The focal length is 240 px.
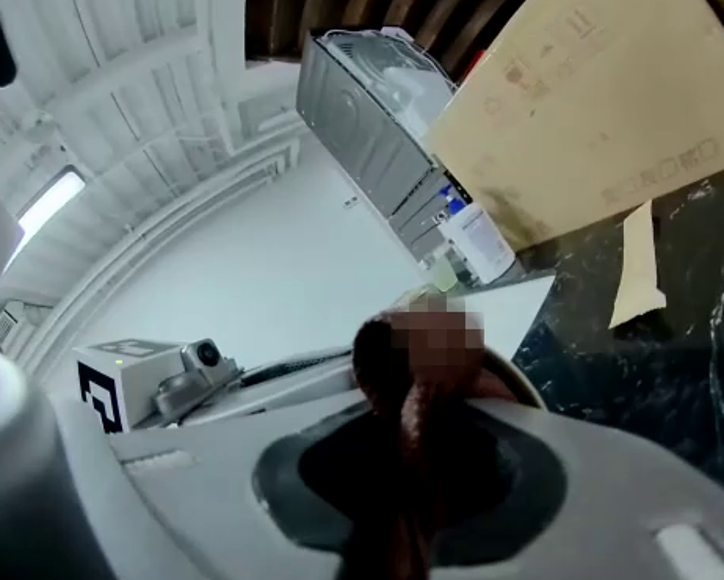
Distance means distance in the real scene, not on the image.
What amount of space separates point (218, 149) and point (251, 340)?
6.259ft

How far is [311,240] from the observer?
259.1cm

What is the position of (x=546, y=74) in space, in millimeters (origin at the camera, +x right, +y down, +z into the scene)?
(241, -300, 188)

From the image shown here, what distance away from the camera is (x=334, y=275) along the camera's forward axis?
2594 millimetres

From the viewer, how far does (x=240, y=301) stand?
233.3 centimetres

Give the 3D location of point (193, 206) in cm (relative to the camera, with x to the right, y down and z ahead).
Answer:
(-163.8, -75.8, 203.0)

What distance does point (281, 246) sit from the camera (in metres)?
2.51

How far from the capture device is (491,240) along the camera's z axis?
39.0 cm

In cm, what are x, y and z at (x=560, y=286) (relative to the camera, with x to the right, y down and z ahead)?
(24.7, -0.1, 23.5)

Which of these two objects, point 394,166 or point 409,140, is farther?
point 394,166

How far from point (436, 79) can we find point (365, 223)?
2023 mm

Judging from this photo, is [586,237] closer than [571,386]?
No

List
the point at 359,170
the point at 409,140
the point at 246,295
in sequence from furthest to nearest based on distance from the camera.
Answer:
the point at 246,295, the point at 359,170, the point at 409,140

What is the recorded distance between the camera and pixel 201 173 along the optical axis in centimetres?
214.8

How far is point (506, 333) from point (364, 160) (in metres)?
1.02

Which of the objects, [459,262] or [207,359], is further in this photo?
[459,262]

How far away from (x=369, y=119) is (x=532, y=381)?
1.02 metres

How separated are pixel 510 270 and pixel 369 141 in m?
0.84

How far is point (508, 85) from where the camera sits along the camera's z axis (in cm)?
23.8

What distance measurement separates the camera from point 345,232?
2696mm

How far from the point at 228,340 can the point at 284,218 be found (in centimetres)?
138.6

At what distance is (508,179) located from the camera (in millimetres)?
355

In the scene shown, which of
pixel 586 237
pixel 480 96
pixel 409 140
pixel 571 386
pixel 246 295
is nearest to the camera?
pixel 571 386
